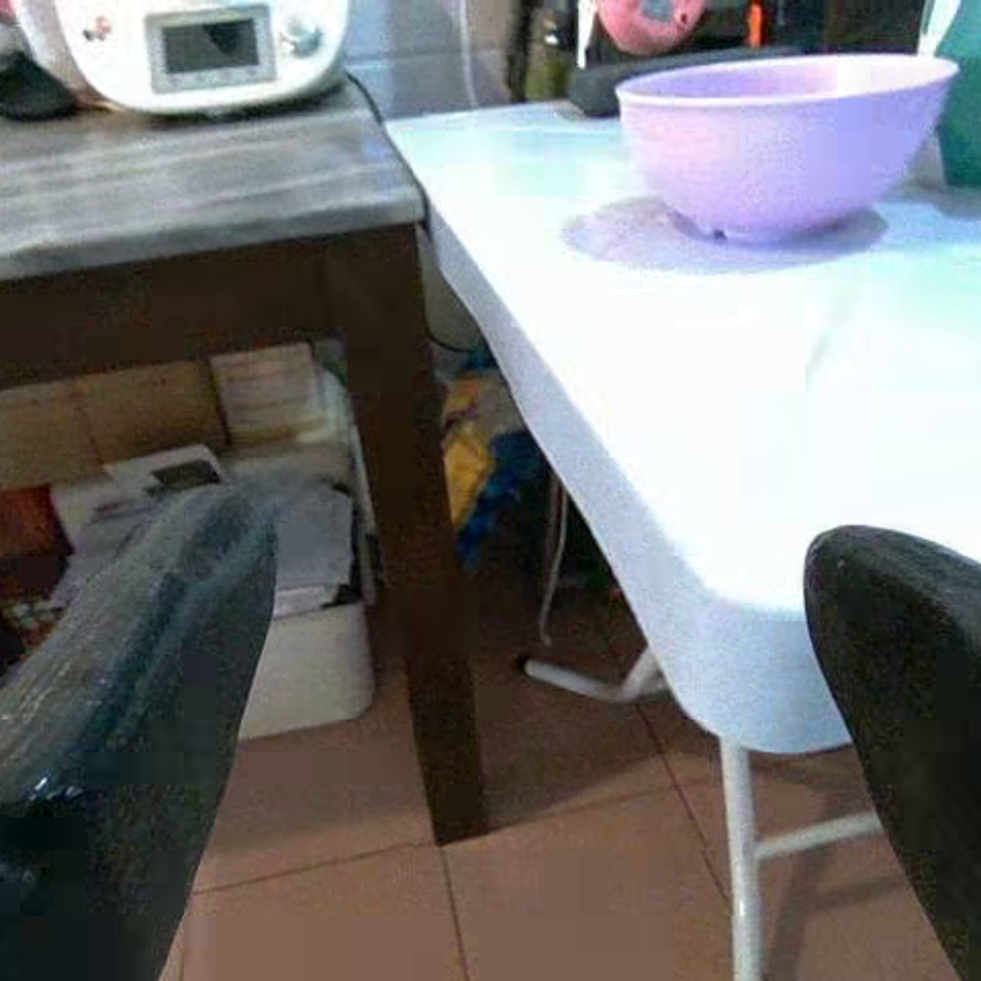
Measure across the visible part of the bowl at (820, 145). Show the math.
True size ≈ 12.1 cm
Edges: (635, 161), (928, 136)
Size in pixels = √((928 − 635)² + (161 − 136)²) = 294 px
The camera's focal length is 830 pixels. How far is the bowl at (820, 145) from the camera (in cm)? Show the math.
Depth = focal length × true size / size in pixels = 830 × 12.1 / 294 = 34.2 cm
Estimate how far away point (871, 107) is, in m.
0.31
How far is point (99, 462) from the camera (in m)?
1.07
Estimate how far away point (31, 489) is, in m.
1.10
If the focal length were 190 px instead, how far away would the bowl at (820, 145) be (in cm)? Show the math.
Depth = focal length × true size / size in pixels = 190 × 12.1 / 294 = 7.8 cm
